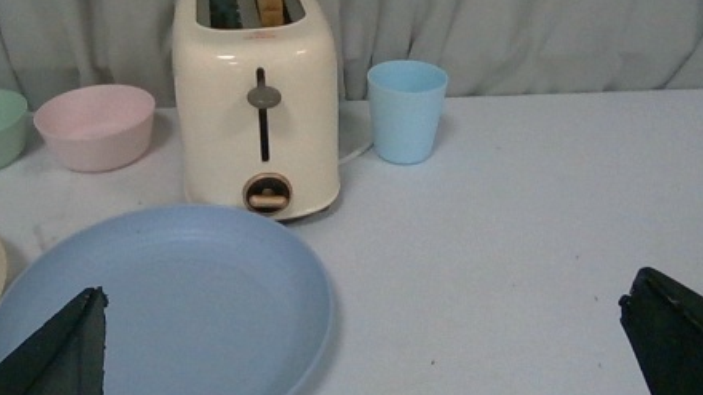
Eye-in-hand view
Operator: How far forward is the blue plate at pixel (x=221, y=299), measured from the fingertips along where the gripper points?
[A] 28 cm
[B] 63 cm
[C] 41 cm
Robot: A
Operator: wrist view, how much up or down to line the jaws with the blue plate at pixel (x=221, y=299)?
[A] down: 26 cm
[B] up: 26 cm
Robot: A
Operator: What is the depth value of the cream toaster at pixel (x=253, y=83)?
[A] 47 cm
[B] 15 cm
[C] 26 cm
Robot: A
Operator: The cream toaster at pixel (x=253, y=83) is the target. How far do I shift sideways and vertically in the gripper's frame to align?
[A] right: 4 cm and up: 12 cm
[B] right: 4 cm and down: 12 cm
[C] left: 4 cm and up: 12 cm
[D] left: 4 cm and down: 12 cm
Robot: D
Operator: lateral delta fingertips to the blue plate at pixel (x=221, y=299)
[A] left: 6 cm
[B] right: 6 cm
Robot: A
